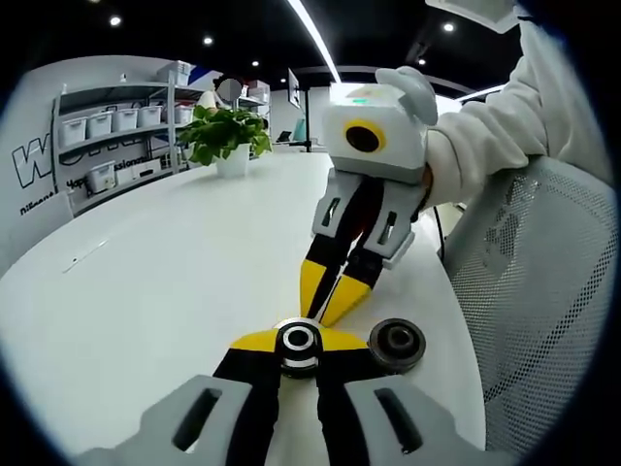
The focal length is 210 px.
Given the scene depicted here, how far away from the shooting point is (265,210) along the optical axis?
0.39 meters

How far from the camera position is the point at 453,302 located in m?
0.16

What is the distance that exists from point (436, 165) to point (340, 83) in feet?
19.16

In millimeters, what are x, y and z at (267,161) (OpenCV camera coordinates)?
(-236, -465, 1199)

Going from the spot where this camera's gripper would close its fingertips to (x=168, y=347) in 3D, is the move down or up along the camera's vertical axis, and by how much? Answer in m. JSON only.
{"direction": "down", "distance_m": 0.031}

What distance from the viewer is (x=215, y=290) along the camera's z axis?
0.19 meters

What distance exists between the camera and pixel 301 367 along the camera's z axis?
106mm

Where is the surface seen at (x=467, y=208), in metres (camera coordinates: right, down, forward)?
(0.230, -0.040, 0.222)

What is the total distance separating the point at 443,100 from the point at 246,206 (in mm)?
6442

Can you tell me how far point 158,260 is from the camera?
22.9 cm

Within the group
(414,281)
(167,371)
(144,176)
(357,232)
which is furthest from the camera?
(144,176)

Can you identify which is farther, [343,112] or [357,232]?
[357,232]

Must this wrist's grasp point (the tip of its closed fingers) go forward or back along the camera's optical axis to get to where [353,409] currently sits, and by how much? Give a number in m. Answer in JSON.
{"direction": "back", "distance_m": 0.070}

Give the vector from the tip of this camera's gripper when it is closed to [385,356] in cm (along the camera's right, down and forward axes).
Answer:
(4.8, 1.8, -0.9)

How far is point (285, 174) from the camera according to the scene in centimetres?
74.8

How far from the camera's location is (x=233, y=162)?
28.18 inches

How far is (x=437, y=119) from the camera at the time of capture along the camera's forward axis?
0.10m

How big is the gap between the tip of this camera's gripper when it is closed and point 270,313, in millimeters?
61

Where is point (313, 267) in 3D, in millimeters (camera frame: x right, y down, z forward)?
(6, 23, 152)

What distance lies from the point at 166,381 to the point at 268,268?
15.9 centimetres

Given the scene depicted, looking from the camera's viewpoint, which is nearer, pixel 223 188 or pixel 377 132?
pixel 377 132

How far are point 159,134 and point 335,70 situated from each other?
377.5cm

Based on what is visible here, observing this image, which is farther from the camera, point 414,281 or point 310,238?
point 310,238

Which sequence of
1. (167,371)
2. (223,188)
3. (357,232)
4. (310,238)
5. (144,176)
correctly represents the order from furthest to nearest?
(144,176) → (223,188) → (310,238) → (357,232) → (167,371)

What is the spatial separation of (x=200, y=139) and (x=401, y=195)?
0.74m

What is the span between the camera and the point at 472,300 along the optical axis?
0.547 ft

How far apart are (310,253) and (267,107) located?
5.17 meters
